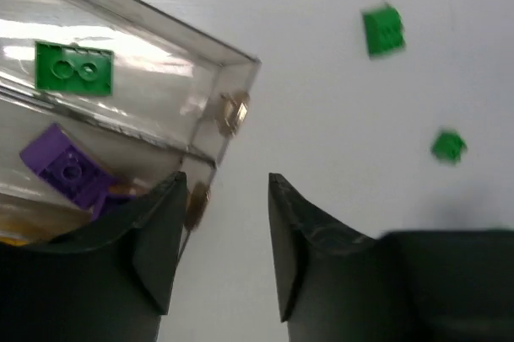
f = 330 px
Direction to move the gripper sideways, away from the purple brick at (x=67, y=172): right.
To bring the green brick at (x=73, y=68) to the horizontal middle of the image, push it to the right.
Along the image's vertical axis, the green brick at (x=73, y=68) is displaced from the purple brick at (x=67, y=172) in this direction: up.
